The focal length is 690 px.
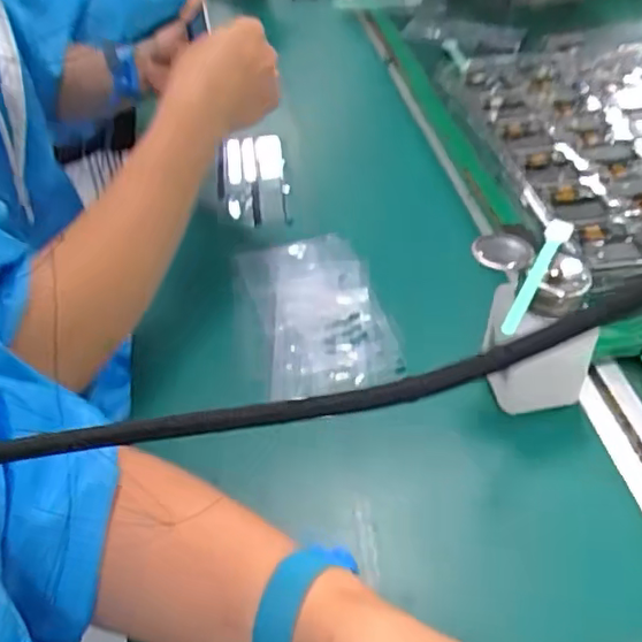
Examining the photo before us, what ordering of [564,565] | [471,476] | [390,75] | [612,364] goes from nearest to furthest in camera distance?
[564,565] → [471,476] → [612,364] → [390,75]

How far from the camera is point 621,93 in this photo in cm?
71.2

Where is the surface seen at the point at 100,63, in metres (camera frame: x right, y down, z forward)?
(-0.231, -0.269, 0.720)

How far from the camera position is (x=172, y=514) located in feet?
1.137

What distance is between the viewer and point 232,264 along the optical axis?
585 mm

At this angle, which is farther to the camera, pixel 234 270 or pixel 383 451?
pixel 234 270

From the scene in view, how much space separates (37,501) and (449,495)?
9.36 inches

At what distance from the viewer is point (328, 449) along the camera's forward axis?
457 millimetres

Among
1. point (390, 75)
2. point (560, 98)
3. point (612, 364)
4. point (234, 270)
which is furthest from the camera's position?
point (390, 75)

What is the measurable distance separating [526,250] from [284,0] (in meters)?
0.702

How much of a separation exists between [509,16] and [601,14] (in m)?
0.124

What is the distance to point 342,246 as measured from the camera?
1.864ft

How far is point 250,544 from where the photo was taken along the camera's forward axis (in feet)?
1.089

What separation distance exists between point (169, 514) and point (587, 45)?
2.344 ft

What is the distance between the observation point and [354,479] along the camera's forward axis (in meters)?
0.445

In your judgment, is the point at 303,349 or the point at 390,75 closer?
the point at 303,349

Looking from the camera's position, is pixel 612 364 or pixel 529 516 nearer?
pixel 529 516

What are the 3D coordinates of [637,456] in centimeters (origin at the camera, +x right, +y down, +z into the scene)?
(20.0, 8.5, 43.4)

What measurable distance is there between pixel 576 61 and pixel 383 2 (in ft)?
0.937

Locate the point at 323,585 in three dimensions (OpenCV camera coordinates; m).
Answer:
(0.001, 0.115, 0.301)

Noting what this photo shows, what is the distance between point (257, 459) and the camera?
0.463 meters

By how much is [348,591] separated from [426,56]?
26.03 inches

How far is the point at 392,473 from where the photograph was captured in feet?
1.450
